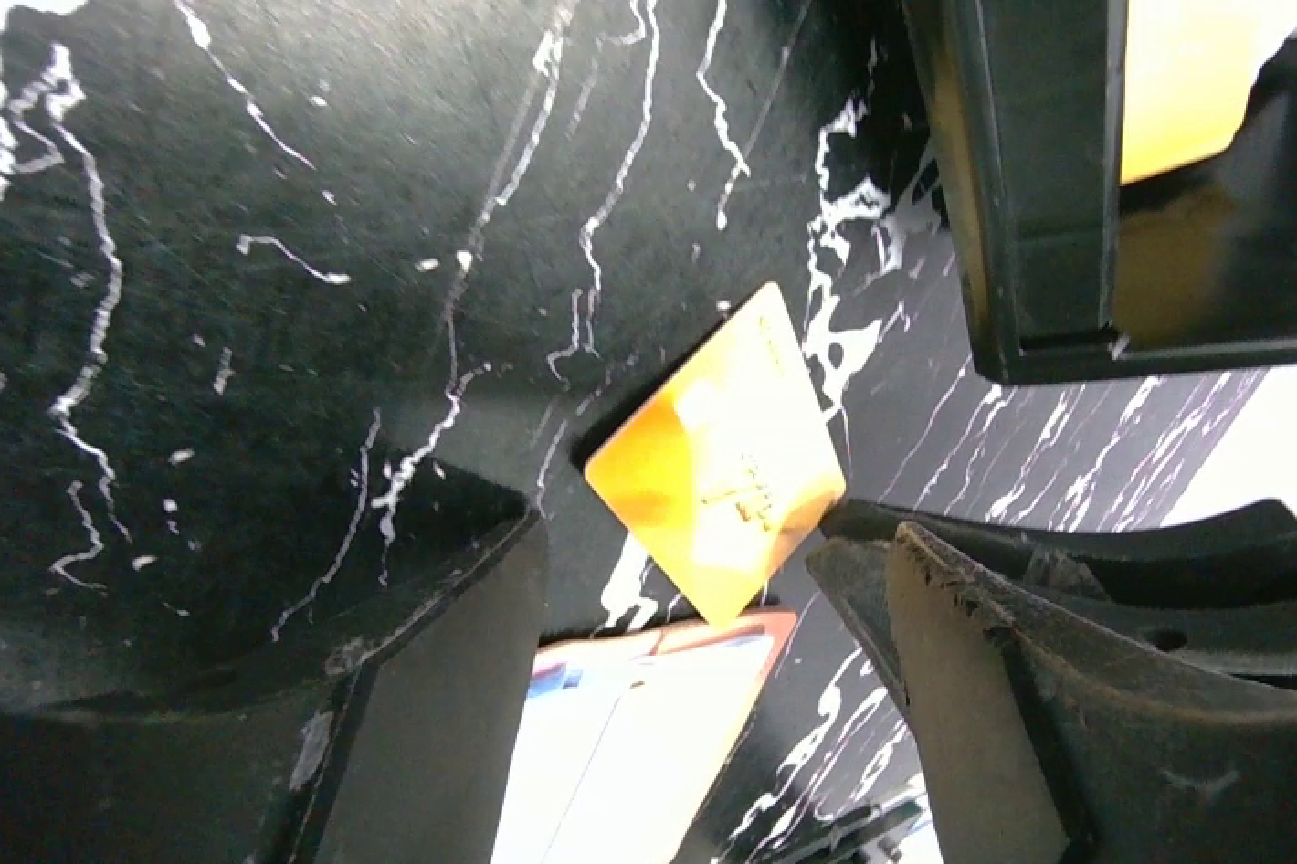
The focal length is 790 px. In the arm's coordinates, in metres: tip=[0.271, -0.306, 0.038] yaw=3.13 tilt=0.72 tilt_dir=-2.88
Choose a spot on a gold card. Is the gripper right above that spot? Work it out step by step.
Gold card: pixel (717, 477)
Spot straight below the gripper: (641, 478)
Error right in the image: about 0.020 m
Error up in the image: about -0.011 m
Image right, in the arm's axes = (cos(yaw), sin(yaw)) = (cos(3.13), sin(3.13)) = (-1.000, 0.012)
Image up, in the arm's axes = (-sin(yaw), cos(yaw)) = (-0.012, -1.000)
Move = error right * image right + error up * image up = 0.020 * (-1.000, 0.012) + (-0.011) * (-0.012, -1.000) = (-0.020, 0.011) m
New position = tip + move = (0.271, -0.306) + (-0.020, 0.011) = (0.251, -0.295) m
Distance to move = sqrt((-0.020)^2 + 0.011^2) = 0.023 m
Lined up (within 0.02 m)? 0.023 >= 0.02, so no
